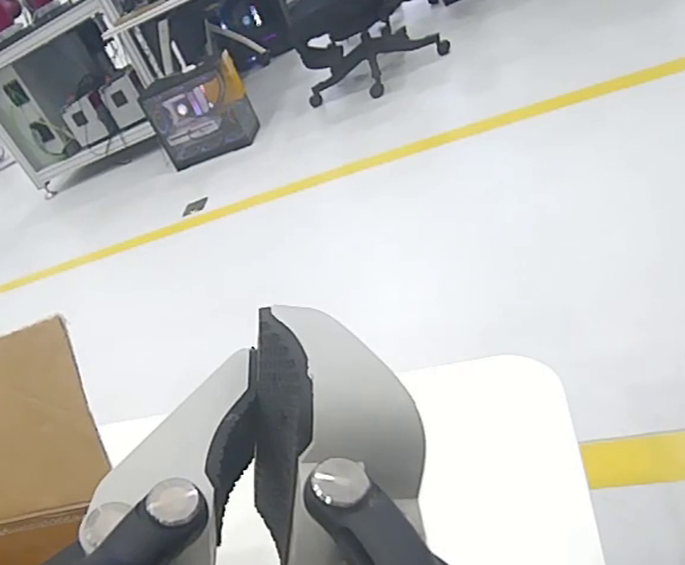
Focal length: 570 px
(1) Let me know the depth of the spot at <157, 54>. Answer in a sentence.
Solution: From where the picture was taken, the spot at <157, 54> is about 3.12 m away.
(2) Now determine: the spot at <210, 209> or the spot at <287, 271>, which is farther from the camera? Answer in a sentence.
Solution: Between the spot at <210, 209> and the spot at <287, 271>, the greater distance from the camera belongs to the spot at <210, 209>.
(3) Under 0.7 m from the camera, the spot at <457, 402>? Write 1 for yes and 0 for no.
Solution: 1
(4) What's the camera depth reading for the spot at <544, 338>? Answer in a sentence.
Solution: The picture puts the spot at <544, 338> at a depth of 1.35 m.
(5) How far is the spot at <473, 241> from where the picture was taken? Answer in a sentence.
Solution: The camera is separated from the spot at <473, 241> by 1.72 m.
(6) Distance from the spot at <544, 338> to the spot at <210, 209>? Answer in a sentence.
Solution: The distance from the spot at <210, 209> to the spot at <544, 338> is 1.66 m.
(7) I'd like the distance from the camera to the spot at <114, 42>. Answer in a sentence.
Solution: Relative to the camera, the spot at <114, 42> sits at a depth of 3.62 m.
